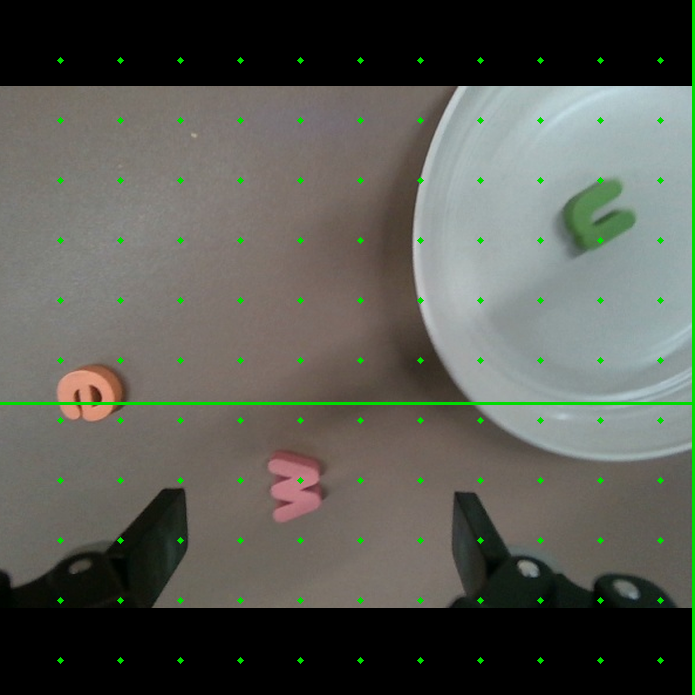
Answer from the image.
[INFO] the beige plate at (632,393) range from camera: 8.5 inches
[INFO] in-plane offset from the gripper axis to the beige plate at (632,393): right: 5.7 inches; up: 1.0 inches
